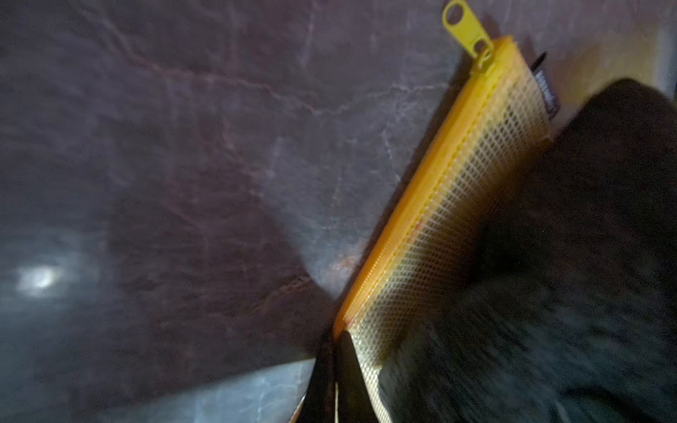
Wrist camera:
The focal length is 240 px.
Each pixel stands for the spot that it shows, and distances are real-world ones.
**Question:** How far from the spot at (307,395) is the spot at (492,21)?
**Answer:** About 11.9 cm.

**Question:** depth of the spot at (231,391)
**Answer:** About 8.0 cm.

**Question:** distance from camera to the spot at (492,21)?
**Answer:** About 7.5 cm.

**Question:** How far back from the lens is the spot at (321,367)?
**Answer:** About 7.4 cm.

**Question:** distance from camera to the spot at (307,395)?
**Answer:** About 6.5 cm.

